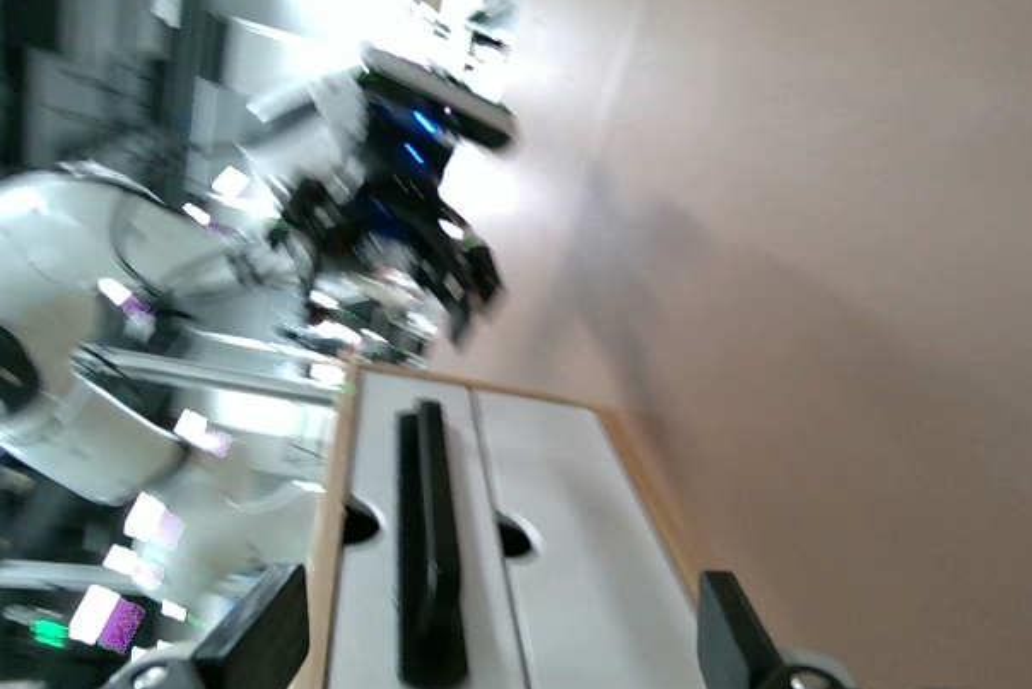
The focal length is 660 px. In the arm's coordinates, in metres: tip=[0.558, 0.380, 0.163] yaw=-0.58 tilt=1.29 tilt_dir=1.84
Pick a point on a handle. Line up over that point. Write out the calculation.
Handle: at (431, 577)
Going straight down, the gripper lands at: (986, 615)
Offset right in the image ~ -0.110 m
Offset up in the image ~ 0.026 m
Image right, in the arm's axes = (cos(yaw), sin(yaw)) = (cos(-0.58), sin(-0.58)) = (0.836, -0.548)
Image up, in the arm's axes = (-sin(yaw), cos(yaw)) = (0.548, 0.836)
Move = offset right * image right + offset up * image up = -0.110 * (0.836, -0.548) + 0.026 * (0.548, 0.836) = (-0.078, 0.082) m
Target = tip + move = (0.558, 0.380) + (-0.078, 0.082) = (0.480, 0.462) m
Length of the move = sqrt((-0.078)**2 + 0.082**2) = 0.113 m
Already lined up (within 0.02 m)? 0.113 >= 0.02, so no
